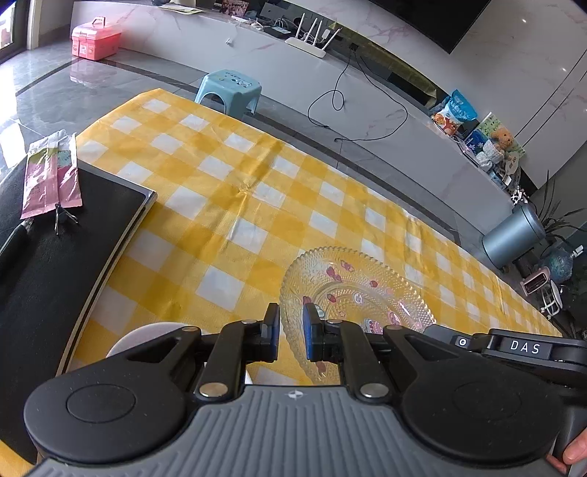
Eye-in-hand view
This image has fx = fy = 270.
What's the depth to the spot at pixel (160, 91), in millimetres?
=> 293
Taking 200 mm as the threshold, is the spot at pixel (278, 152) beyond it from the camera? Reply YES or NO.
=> YES.
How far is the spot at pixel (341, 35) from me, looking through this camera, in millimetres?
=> 1085
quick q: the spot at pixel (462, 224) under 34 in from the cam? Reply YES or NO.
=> NO.
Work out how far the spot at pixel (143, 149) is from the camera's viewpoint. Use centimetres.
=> 23.0
